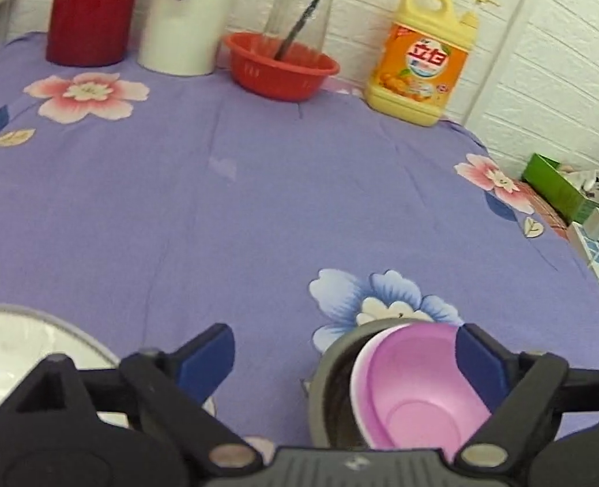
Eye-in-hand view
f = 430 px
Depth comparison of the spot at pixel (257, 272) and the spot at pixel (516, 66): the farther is the spot at pixel (516, 66).
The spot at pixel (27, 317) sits 183 millimetres from the camera.
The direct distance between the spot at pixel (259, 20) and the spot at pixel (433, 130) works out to 370 millimetres.
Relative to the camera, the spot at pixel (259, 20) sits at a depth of 685 millimetres.
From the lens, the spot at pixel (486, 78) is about 785 millimetres away.
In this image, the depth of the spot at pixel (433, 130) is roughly 724 millimetres.
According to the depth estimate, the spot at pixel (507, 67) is 770 millimetres from the camera.
